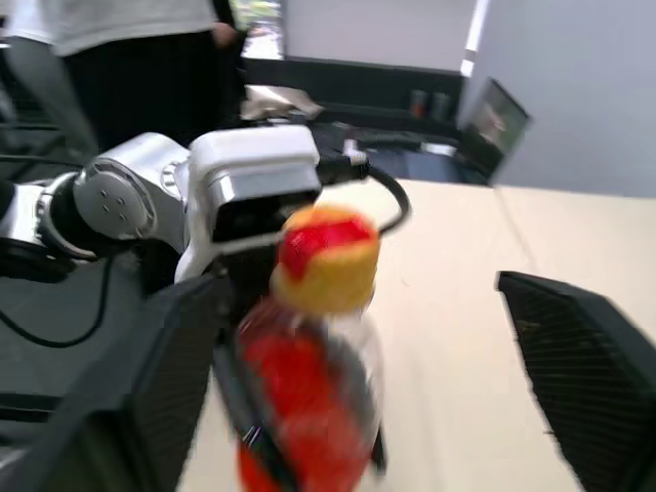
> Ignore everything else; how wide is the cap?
approx. 1.2 inches
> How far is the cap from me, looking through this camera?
approx. 4.4 inches
